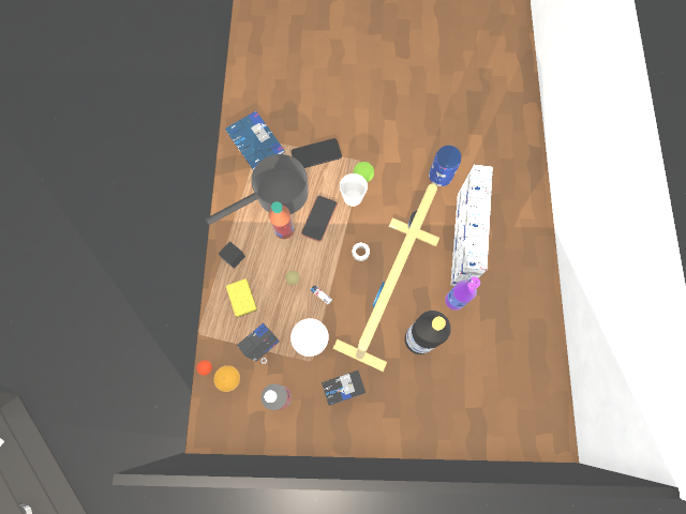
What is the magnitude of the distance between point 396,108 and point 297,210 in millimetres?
498

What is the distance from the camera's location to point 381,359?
1.434m

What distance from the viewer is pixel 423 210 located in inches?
47.41

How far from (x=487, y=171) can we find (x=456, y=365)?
564 millimetres

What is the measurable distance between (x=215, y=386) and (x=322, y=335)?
1.078ft

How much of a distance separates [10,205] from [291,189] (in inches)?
58.29

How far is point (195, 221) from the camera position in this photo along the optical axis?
220.9 cm

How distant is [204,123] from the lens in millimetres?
2351

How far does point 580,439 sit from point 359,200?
92.4 centimetres

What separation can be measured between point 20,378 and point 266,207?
1347mm

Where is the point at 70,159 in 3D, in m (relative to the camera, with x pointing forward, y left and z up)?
(2.296, 1.269, 0.456)

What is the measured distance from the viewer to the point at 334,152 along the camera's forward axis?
1624 mm

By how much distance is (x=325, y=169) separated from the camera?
161.5 cm

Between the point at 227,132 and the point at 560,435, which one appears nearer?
the point at 560,435

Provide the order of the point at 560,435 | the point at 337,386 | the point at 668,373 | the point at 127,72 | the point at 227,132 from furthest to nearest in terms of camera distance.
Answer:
the point at 127,72
the point at 227,132
the point at 560,435
the point at 337,386
the point at 668,373

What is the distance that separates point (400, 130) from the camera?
1660 mm

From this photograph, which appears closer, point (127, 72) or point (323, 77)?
point (323, 77)

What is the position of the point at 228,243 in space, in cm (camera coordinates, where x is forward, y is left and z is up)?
(148.8, 34.4, 4.0)

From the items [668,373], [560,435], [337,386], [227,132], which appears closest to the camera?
[668,373]

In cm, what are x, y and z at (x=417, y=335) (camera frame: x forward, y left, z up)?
(123.9, -18.7, -19.8)

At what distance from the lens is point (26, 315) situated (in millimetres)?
2087

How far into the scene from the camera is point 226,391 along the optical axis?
4.521 ft
